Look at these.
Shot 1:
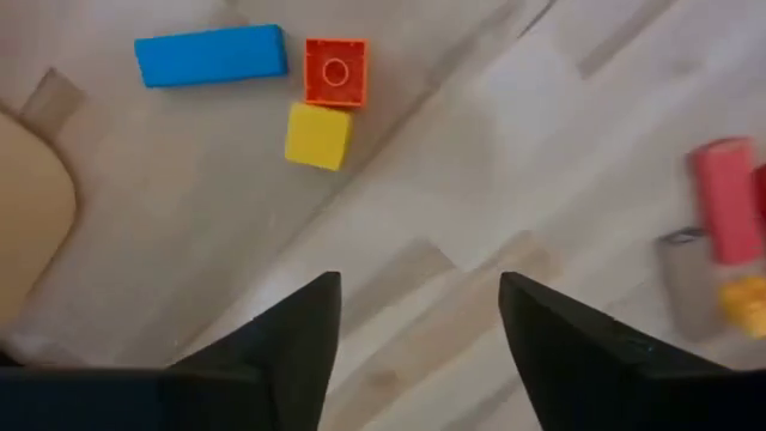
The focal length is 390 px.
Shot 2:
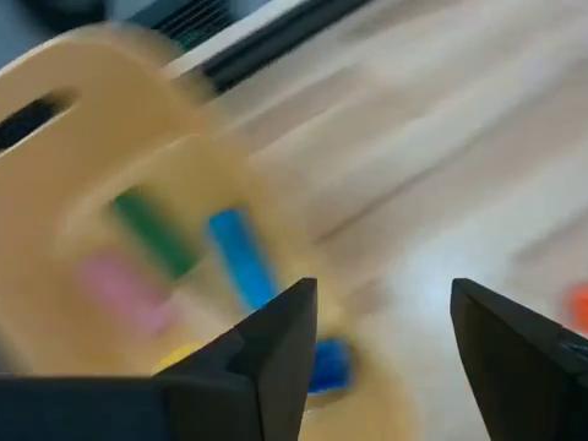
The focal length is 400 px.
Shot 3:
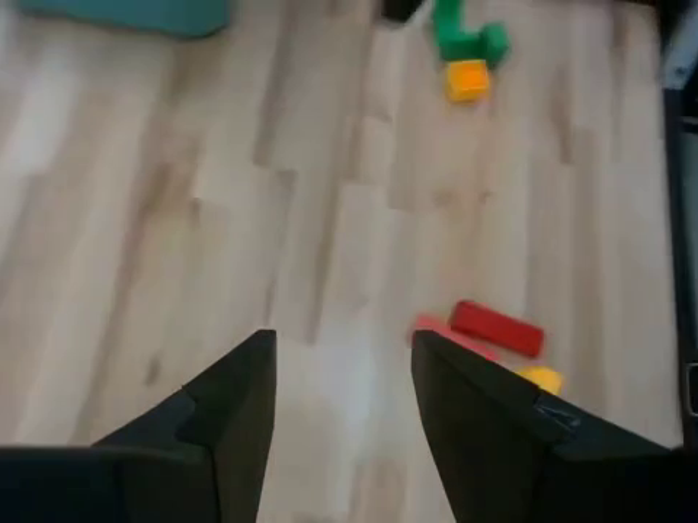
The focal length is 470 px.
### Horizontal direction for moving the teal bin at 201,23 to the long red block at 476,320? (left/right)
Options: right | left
right

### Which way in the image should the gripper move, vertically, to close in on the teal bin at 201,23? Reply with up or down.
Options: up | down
up

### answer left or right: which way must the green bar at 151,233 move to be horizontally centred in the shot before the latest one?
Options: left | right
right

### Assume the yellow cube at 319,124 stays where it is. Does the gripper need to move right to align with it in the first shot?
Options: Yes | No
No

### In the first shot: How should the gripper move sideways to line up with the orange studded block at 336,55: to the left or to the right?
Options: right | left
left

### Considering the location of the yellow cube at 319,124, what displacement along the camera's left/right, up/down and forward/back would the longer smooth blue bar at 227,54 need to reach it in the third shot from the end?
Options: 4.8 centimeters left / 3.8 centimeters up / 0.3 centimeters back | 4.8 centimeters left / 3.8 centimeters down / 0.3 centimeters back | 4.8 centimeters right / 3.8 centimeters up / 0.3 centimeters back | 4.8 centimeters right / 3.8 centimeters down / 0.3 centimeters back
4.8 centimeters right / 3.8 centimeters down / 0.3 centimeters back

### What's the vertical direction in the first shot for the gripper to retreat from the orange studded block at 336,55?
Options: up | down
down

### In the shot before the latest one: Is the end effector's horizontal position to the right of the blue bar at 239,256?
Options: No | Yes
Yes

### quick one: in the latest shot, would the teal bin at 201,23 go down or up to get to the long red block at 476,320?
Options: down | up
down

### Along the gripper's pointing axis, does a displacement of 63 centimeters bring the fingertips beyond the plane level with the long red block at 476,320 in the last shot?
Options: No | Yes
Yes

